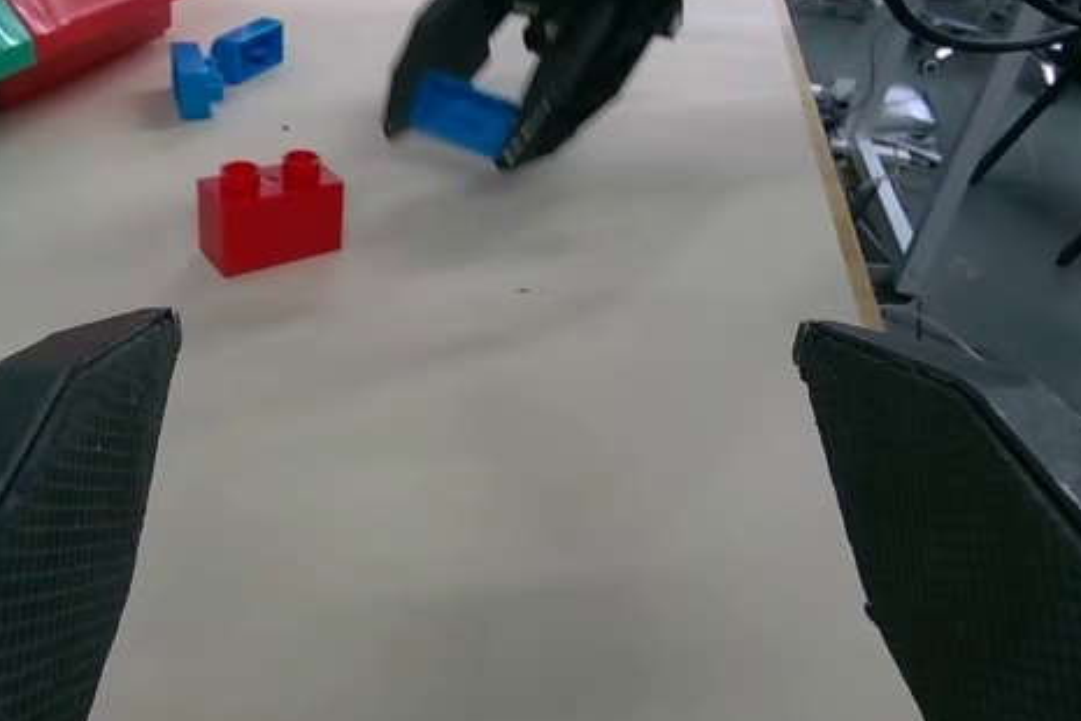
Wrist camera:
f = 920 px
Does dragging the red block at pixel (266, 215) rightward take it away from the middle of the image?
1. no
2. yes
1.
If this photo were mirrored by mistake, on which side of the blue block at pixel (456, 112) would the red block at pixel (266, 215) appear, right or left?
1. right
2. left
1.
